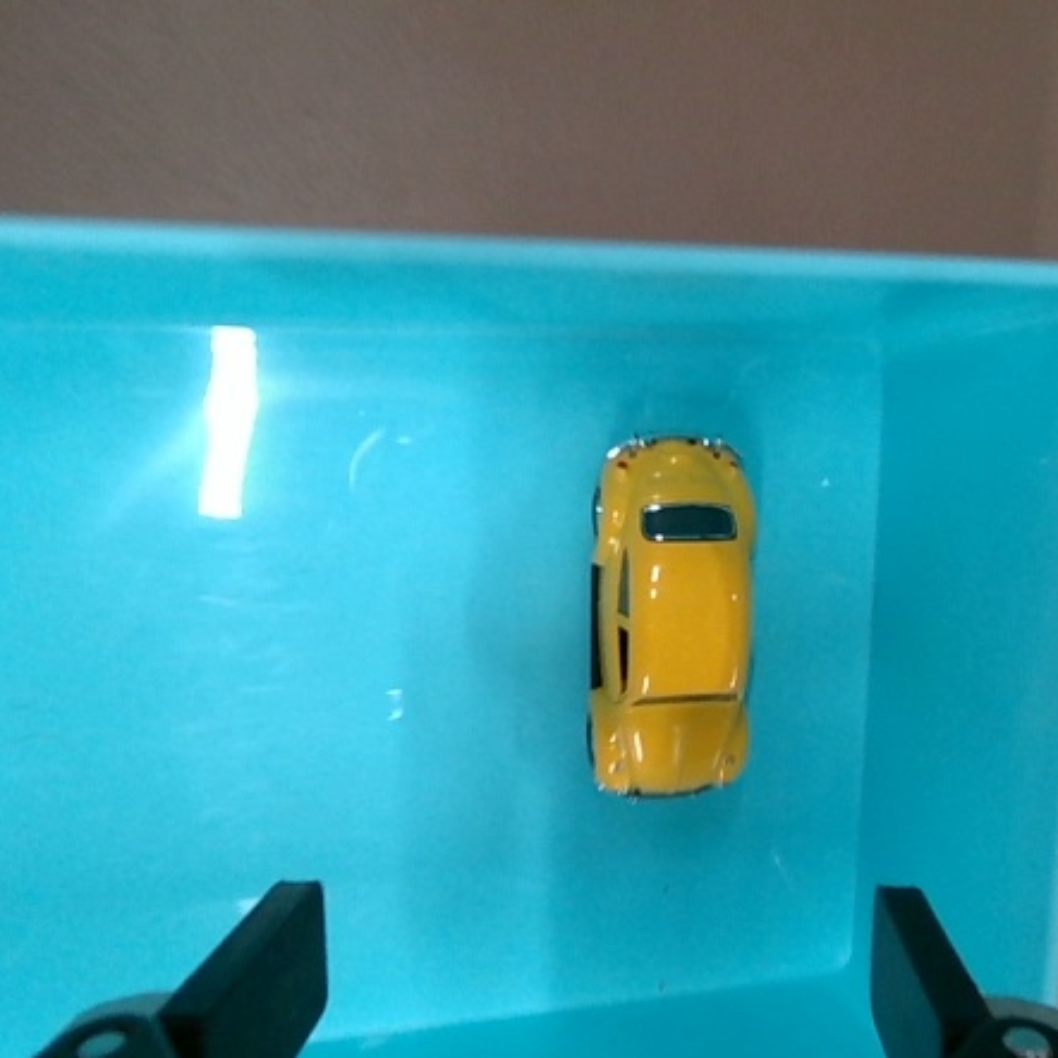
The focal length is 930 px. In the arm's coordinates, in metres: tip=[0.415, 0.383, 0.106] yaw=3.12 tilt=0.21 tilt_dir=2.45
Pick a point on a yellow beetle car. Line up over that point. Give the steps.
Yellow beetle car: at (671, 625)
Spot straight below the gripper: (561, 690)
Offset right in the picture ≈ 0.025 m
Offset up in the picture ≈ 0.029 m
Picture right, in the arm's axes = (cos(yaw), sin(yaw)) = (cos(3.12), sin(3.12)) = (-1.000, 0.022)
Picture up, in the arm's axes = (-sin(yaw), cos(yaw)) = (-0.022, -1.000)
Move = offset right * picture right + offset up * picture up = 0.025 * (-1.000, 0.022) + 0.029 * (-0.022, -1.000) = (-0.026, -0.028) m
Goal = tip + move = (0.415, 0.383) + (-0.026, -0.028) = (0.389, 0.355) m
Distance to move = sqrt((-0.026)^2 + (-0.028)^2) = 0.038 m
Lined up before moving (within 0.02 m)? 0.038 >= 0.02, so no
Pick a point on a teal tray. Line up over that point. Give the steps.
Teal tray: at (204, 664)
Spot straight below the gripper: (561, 690)
Offset right in the picture ≈ -0.095 m
Offset up in the picture ≈ 0.016 m
Picture right, in the arm's axes = (cos(yaw), sin(yaw)) = (cos(3.12), sin(3.12)) = (-1.000, 0.022)
Picture up, in the arm's axes = (-sin(yaw), cos(yaw)) = (-0.022, -1.000)
Move = offset right * picture right + offset up * picture up = -0.095 * (-1.000, 0.022) + 0.016 * (-0.022, -1.000) = (0.095, -0.018) m
Goal = tip + move = (0.415, 0.383) + (0.095, -0.018) = (0.510, 0.365) m
Distance to move = sqrt(0.095^2 + (-0.018)^2) = 0.097 m
Lined up before moving (within 0.02 m)? 0.097 >= 0.02, so no
